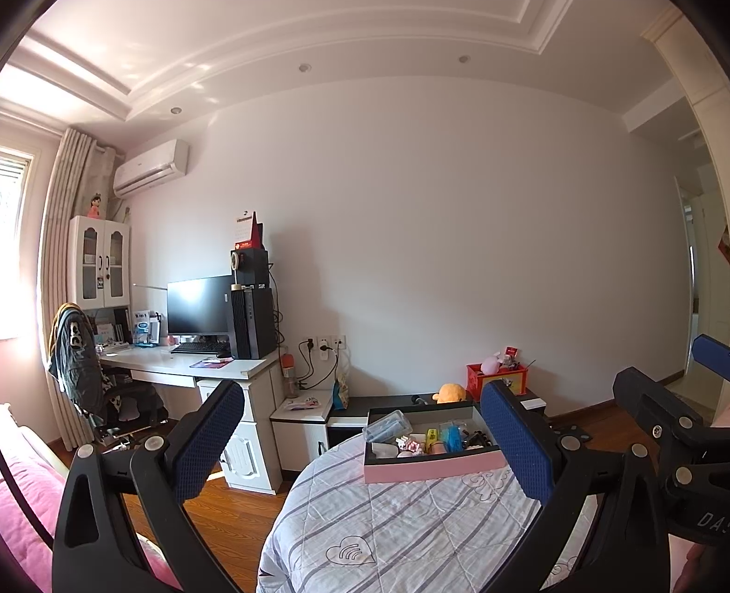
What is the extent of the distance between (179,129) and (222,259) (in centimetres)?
136.2

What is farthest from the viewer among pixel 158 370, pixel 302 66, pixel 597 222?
pixel 597 222

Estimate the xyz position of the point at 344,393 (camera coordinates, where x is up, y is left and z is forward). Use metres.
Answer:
(-0.546, 0.115, 1.542)

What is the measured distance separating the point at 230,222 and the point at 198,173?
1.838 feet

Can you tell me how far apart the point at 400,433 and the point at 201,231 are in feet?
6.17

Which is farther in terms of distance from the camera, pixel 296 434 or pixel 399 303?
pixel 399 303

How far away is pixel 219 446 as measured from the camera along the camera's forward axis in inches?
3.39

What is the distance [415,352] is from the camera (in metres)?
1.66

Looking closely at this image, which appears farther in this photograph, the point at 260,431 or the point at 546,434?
the point at 260,431

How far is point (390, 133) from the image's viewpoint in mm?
1659

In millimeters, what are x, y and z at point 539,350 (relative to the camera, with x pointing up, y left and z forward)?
(-349, -1144, 1607)

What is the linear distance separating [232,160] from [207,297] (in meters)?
1.00

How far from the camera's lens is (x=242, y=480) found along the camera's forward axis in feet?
3.93

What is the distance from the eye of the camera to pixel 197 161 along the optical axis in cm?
175.3

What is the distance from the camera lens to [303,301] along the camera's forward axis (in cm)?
169.7

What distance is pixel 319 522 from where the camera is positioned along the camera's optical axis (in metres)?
0.34

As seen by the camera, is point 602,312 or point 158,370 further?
point 602,312

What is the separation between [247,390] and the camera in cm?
115.5

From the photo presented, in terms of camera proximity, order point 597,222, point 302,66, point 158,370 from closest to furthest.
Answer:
point 158,370
point 302,66
point 597,222

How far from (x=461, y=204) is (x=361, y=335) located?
3.322 ft

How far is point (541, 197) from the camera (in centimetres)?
159.8

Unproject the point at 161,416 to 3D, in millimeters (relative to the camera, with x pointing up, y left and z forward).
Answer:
(-759, 1287, 1353)

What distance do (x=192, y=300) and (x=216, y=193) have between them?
2.537ft
